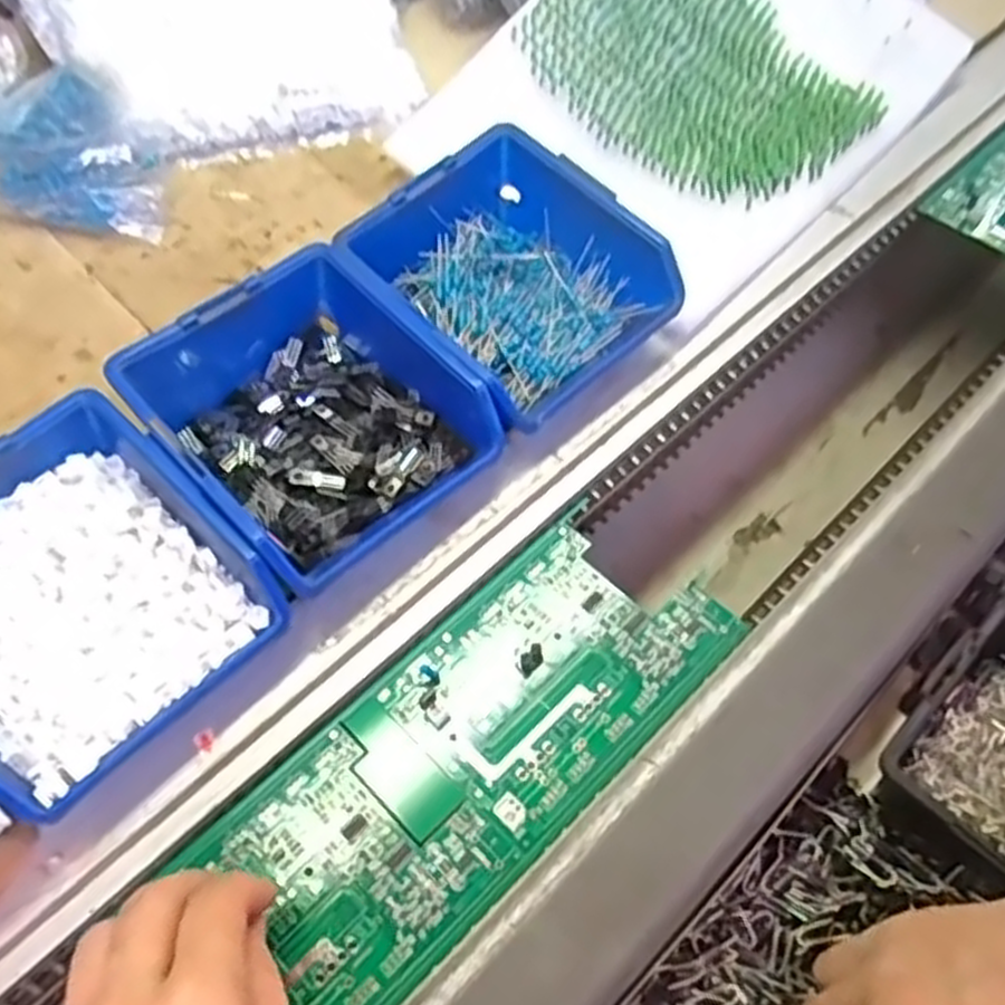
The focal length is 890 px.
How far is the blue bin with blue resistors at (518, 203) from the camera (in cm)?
43.1
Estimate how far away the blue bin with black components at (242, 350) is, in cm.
39.0
